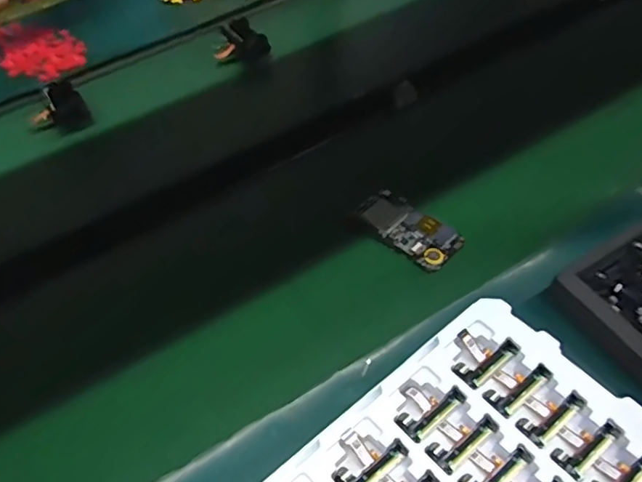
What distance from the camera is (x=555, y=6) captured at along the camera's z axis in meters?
1.080

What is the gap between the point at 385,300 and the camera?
0.678 metres

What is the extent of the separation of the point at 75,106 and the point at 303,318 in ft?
1.521

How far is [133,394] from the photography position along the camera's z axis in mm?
636

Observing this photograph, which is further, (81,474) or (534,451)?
(81,474)

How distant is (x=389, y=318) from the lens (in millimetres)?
677

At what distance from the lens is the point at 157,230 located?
0.675 metres

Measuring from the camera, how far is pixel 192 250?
0.682 meters

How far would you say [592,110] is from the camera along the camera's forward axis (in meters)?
1.185

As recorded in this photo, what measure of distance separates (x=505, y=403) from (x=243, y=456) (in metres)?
0.247

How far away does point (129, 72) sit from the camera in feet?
2.924

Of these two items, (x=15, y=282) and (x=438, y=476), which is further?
(x=15, y=282)

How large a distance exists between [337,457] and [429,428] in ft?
0.298

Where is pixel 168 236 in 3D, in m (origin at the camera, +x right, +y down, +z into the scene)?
(-0.183, -0.002, 0.677)

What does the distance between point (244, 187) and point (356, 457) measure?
34.1 cm

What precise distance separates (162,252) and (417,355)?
1.074ft

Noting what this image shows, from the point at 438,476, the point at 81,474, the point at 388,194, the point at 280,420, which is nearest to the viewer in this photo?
the point at 438,476

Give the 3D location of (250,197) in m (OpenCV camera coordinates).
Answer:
(-0.084, -0.047, 0.678)

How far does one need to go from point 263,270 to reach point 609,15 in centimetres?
76.1

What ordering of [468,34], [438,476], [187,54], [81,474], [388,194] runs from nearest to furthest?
[438,476]
[81,474]
[388,194]
[187,54]
[468,34]

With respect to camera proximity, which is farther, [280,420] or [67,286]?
[67,286]

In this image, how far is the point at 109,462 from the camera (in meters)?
0.595

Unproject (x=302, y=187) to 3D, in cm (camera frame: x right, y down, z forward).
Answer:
(-2.3, -5.9, 67.5)
